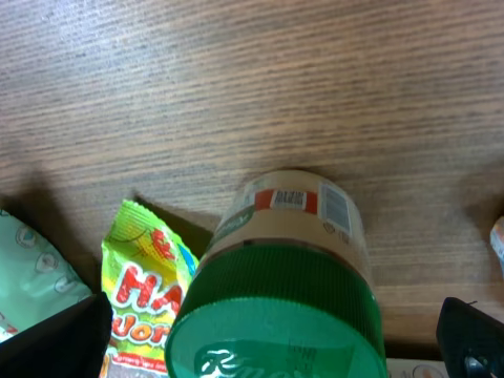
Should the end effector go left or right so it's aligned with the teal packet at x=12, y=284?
Left
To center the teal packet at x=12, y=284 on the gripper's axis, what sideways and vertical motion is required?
5.2 in left, then 1.7 in down
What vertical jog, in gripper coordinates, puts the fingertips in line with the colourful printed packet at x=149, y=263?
1.5 in down
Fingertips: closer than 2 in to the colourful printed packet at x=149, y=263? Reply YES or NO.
NO
